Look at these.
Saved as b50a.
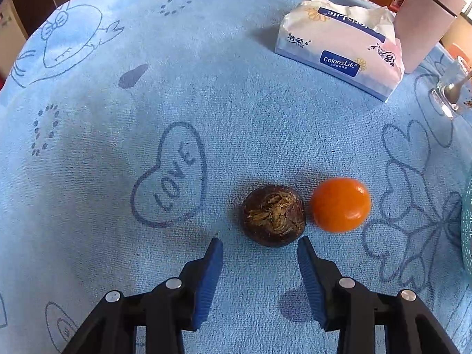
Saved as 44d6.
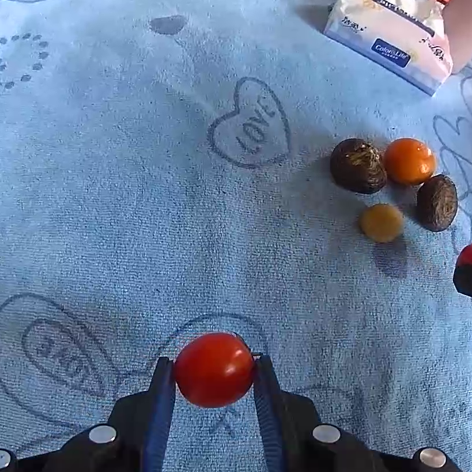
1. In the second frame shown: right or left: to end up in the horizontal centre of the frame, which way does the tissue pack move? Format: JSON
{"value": "left"}
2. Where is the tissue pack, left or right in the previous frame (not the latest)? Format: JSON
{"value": "right"}
